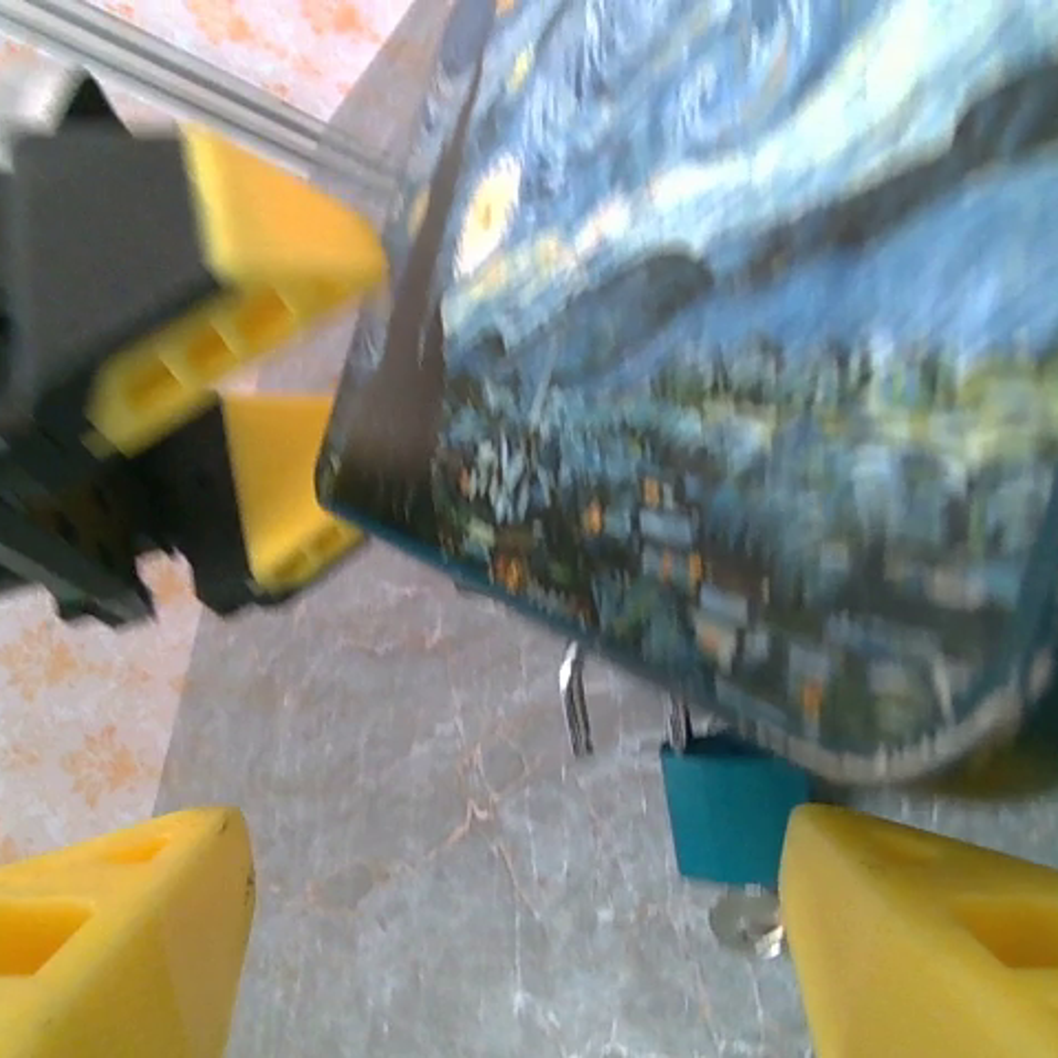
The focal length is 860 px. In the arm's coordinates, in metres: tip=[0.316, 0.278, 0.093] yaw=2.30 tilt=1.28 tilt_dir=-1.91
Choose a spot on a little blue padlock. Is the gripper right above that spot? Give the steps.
Little blue padlock: at (726, 807)
Where the gripper would land: (541, 848)
Error right in the image ≈ -0.020 m, after correcting for the viewing angle (in raw pixels, the point is right of the landing spot)
Error up in the image ≈ 0.014 m
Image right, in the arm's axes = (cos(yaw), sin(yaw)) = (cos(2.30), sin(2.30)) = (-0.666, 0.746)
Image up, in the arm's axes = (-sin(yaw), cos(yaw)) = (-0.746, -0.666)
Move = error right * image right + error up * image up = -0.020 * (-0.666, 0.746) + 0.014 * (-0.746, -0.666) = (0.003, -0.024) m
Target = tip + move = (0.316, 0.278) + (0.003, -0.024) = (0.319, 0.254) m
Length of the move = sqrt(0.003^2 + (-0.024)^2) = 0.024 m
Lined up (within 0.02 m)? 0.024 >= 0.02, so no
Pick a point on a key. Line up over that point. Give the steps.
Key: at (752, 920)
Where the gripper would land: (541, 848)
Error right in the image ≈ -0.040 m, after correcting for the viewing angle (in raw pixels, the point is right of the landing spot)
Error up in the image ≈ 0.000 m
Image right, in the arm's axes = (cos(yaw), sin(yaw)) = (cos(2.30), sin(2.30)) = (-0.666, 0.746)
Image up, in the arm's axes = (-sin(yaw), cos(yaw)) = (-0.746, -0.666)
Move = error right * image right + error up * image up = -0.040 * (-0.666, 0.746) + 0.000 * (-0.746, -0.666) = (0.027, -0.030) m
Target = tip + move = (0.316, 0.278) + (0.027, -0.030) = (0.343, 0.248) m
Length of the move = sqrt(0.027^2 + (-0.030)^2) = 0.040 m
Already lined up (within 0.02 m)? 0.040 >= 0.02, so no
